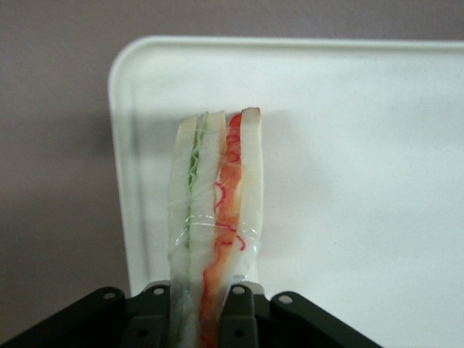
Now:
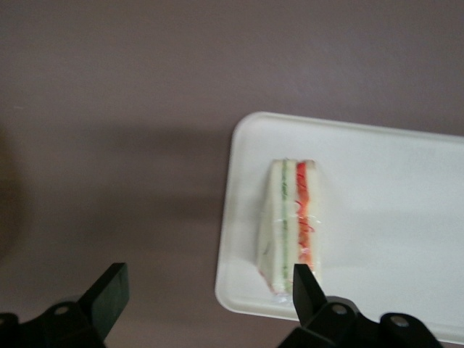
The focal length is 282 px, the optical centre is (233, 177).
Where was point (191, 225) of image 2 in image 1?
[81, 243]
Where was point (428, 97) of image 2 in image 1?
out of view
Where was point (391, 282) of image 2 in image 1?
[404, 295]
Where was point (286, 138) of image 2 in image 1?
[204, 81]
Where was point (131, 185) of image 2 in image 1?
out of view
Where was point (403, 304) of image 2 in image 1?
[424, 325]
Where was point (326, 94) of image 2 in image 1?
out of view
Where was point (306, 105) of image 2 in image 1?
[228, 16]
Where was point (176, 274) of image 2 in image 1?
hidden
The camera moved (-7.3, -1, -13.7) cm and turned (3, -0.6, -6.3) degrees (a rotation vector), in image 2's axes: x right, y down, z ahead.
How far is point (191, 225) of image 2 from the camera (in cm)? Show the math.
Same point in image 1: (81, 243)
Lens distortion: small
Without the rotation = (81, 243) rotated by (-3, 0.6, 6.3) degrees = (76, 241)
Disparity in x = 76 − 191 = -115 px
Pixels from centre = 76 − 233 = -157 px
Depth = (focal length × move right − pixels from centre × move ahead) ÷ disparity = (282 × (-7.3) − (-157) × (-13.7)) ÷ (-115) = (-2058.6 − 2150.9) ÷ (-115) = -4209.5 ÷ (-115) = 36.6 cm
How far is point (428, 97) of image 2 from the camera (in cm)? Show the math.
Same point in image 1: out of view, so can't triangulate
Depth by eye ≈ 30.9 cm
